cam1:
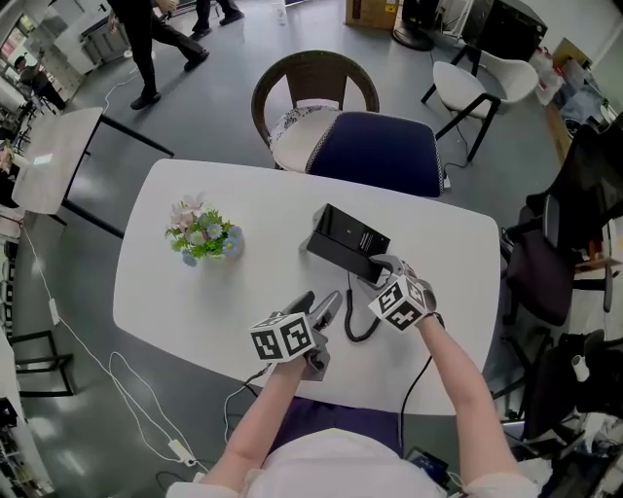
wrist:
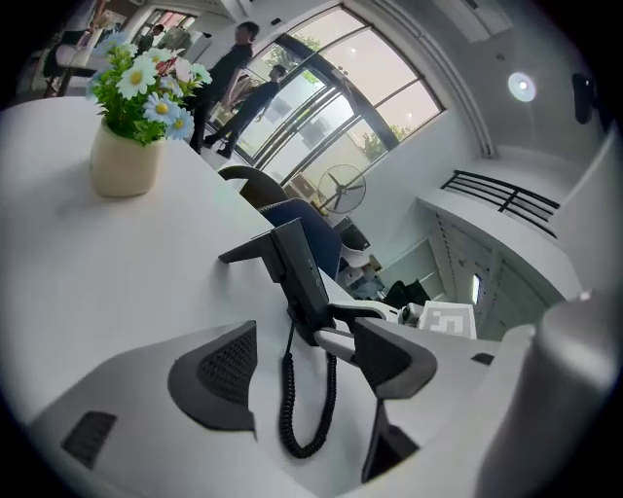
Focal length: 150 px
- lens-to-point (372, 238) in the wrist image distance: 3.21 meters.
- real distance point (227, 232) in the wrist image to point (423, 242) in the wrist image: 4.27 meters.
